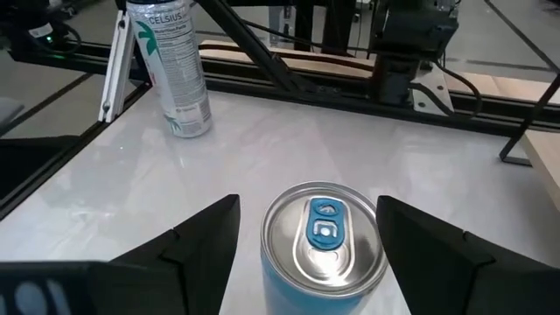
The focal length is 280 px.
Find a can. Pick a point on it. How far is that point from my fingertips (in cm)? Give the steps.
Where the fingertips would meet: at (311, 206), depth ≈ 10.9 cm
Can: at (160, 17), depth ≈ 24.8 cm
Ahead = object depth - fingertip depth = 24.8 - 10.9 = 13.9 cm
Right of the fingertips ≈ -12.0 cm
Down from the fingertips ≈ -14.4 cm
Distance = √(ahead² + right² + down²) = √(13.9² + (-12.0)² + (-14.4)²) = 23.3 cm
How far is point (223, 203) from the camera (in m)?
0.095
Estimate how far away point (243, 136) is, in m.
0.357
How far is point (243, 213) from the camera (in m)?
0.276
